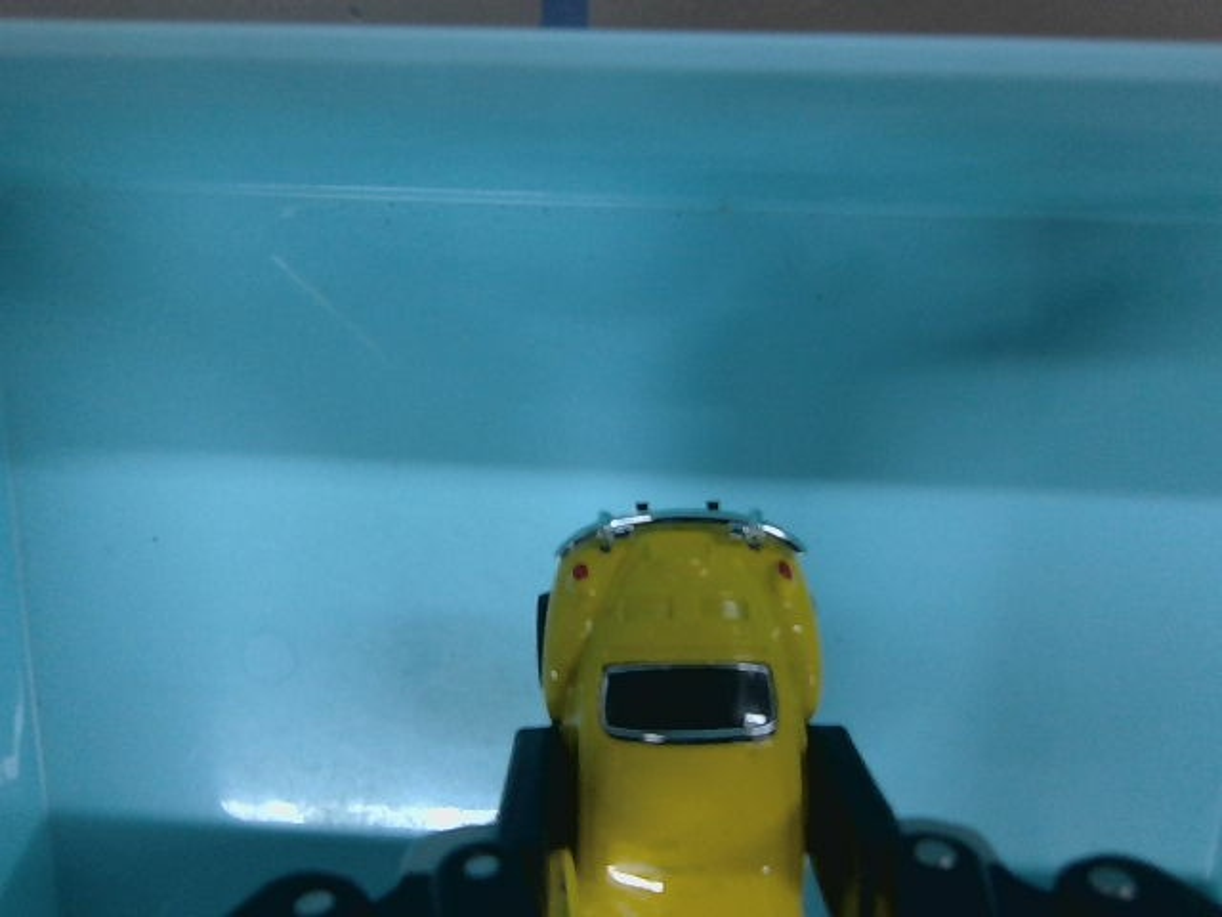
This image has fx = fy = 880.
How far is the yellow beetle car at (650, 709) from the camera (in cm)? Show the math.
True size ~ 4.3 cm
Opposite edges: (548, 709), (814, 709)
Apparent size = 814 - 548 = 266 px
Depth = focal length * true size / apparent size = 880 * 4.3 / 266 = 14.2 cm
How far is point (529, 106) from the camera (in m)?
0.118
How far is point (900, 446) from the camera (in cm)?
20.5
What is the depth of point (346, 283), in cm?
20.5
